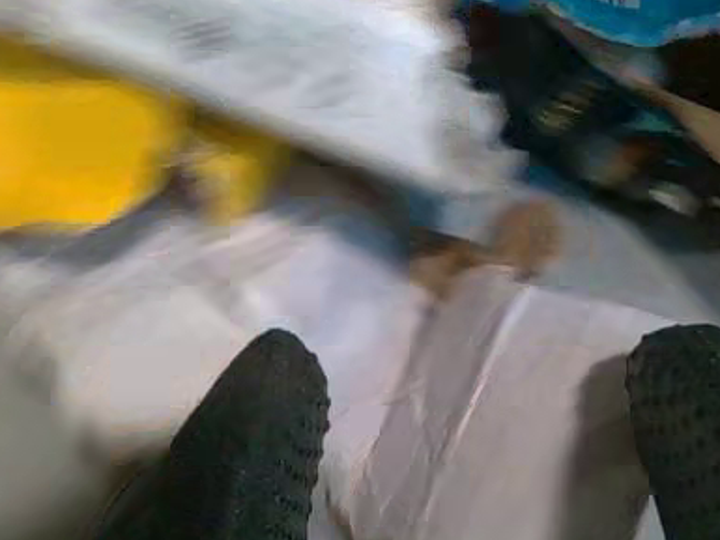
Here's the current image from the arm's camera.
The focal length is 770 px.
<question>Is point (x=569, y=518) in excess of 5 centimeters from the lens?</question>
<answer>Yes</answer>
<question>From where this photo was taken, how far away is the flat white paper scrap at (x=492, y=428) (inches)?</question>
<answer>4.1 inches</answer>
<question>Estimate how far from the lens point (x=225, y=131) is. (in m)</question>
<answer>0.126 meters</answer>
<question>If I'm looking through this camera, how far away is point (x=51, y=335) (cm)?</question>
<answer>12.2 centimeters</answer>
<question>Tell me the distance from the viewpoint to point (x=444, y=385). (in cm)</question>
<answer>11.5 centimeters</answer>
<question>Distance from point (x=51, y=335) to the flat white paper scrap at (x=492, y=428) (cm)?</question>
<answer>7.1 centimeters</answer>
